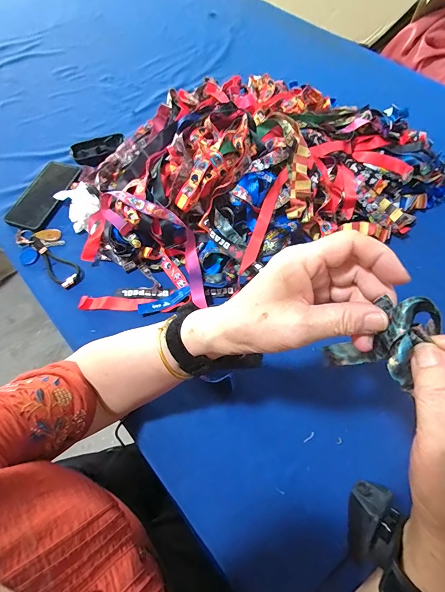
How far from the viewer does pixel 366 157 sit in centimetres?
55.3

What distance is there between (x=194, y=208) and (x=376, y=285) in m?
0.36

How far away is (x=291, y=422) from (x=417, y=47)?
4.897 feet

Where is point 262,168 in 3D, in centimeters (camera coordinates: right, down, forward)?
(6.5, -20.9, 50.7)

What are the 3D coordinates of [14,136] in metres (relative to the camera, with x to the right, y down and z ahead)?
(-0.460, -0.353, 0.687)

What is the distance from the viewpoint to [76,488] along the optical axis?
28.7cm

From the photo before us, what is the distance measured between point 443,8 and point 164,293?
160.2 centimetres

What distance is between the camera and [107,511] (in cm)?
28.4

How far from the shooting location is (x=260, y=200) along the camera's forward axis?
1.703 feet

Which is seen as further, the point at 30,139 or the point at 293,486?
the point at 30,139

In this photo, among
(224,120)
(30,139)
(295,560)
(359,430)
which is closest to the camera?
(295,560)

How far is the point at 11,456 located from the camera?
25.6cm

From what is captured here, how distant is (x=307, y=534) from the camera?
0.35 m

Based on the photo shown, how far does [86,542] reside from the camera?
0.828 ft

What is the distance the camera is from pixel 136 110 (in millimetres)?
736

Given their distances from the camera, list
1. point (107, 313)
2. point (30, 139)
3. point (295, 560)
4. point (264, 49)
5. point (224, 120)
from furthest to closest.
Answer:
point (264, 49), point (30, 139), point (224, 120), point (107, 313), point (295, 560)

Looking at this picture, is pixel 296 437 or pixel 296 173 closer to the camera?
pixel 296 437

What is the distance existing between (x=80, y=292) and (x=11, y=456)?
0.963 feet

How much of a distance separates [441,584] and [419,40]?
5.348 feet

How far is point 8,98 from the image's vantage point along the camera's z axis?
74.7 centimetres

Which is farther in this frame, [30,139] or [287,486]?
[30,139]

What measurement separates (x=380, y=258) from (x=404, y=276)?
0.02m

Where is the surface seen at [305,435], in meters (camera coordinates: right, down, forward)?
(0.108, 0.181, 0.403)
